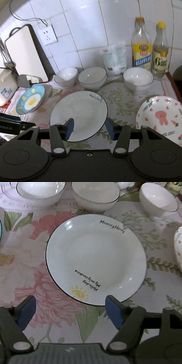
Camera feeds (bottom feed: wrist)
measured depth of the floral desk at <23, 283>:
0.305m
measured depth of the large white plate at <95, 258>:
0.329m
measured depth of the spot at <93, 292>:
0.301m
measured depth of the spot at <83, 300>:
0.282m
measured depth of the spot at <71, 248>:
0.327m
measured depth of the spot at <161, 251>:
0.393m
